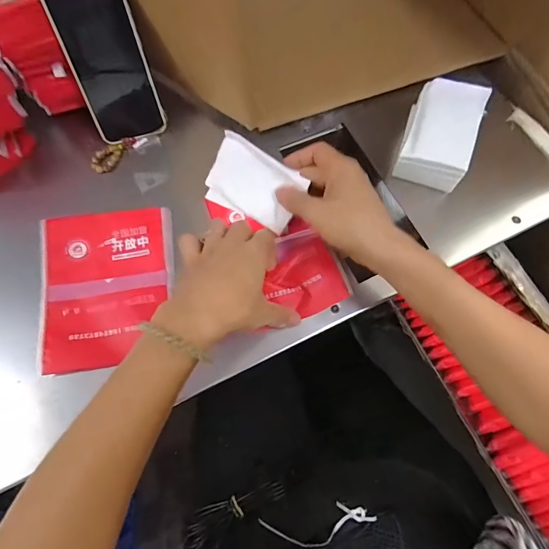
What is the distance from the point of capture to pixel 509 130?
45.4 centimetres

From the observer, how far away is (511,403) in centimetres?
28.6

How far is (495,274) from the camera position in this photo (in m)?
0.41

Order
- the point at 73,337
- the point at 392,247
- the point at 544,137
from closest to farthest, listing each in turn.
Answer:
the point at 392,247
the point at 73,337
the point at 544,137

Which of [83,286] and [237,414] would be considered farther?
[237,414]

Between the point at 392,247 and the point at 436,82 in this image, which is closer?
the point at 392,247

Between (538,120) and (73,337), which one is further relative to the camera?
(538,120)

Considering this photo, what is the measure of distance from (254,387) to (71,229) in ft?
1.08

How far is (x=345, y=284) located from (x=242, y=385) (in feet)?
0.85

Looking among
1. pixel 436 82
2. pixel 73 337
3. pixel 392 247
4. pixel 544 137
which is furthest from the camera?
pixel 544 137

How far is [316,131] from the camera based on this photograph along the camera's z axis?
446mm

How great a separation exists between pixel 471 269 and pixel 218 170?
12.02 inches

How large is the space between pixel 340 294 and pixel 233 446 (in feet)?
0.93

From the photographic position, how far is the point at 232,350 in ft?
1.47

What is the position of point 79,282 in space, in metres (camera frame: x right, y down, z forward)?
(-0.197, 0.008, 0.374)

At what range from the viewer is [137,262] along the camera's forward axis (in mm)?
381

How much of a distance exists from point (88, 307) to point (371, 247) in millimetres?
275

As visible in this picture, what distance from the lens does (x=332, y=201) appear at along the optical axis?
321 millimetres

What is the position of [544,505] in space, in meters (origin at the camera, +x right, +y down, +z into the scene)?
(0.295, 0.253, 0.404)

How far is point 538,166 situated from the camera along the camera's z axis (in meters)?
0.45

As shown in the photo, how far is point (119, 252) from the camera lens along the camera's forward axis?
0.38 meters

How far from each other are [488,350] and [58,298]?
0.39 m

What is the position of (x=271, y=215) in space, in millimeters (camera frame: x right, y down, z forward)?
(-3, -61, 384)
